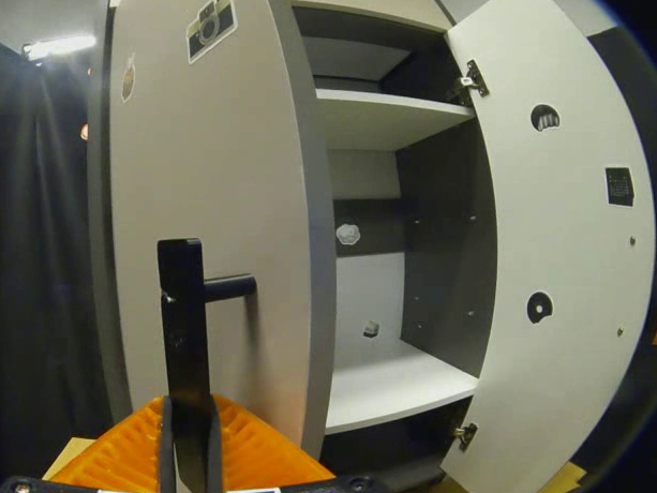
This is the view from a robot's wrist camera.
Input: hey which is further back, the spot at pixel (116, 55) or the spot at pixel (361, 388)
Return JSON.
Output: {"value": "spot at pixel (361, 388)"}
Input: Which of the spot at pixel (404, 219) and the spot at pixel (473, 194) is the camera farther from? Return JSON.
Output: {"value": "spot at pixel (404, 219)"}
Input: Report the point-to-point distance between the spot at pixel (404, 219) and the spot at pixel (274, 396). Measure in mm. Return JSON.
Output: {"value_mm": 659}
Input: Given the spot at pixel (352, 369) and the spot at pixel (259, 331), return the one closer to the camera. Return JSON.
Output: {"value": "spot at pixel (259, 331)"}
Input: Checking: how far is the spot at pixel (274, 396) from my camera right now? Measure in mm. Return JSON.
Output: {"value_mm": 123}
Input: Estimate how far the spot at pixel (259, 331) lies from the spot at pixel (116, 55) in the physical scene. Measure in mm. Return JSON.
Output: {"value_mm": 336}
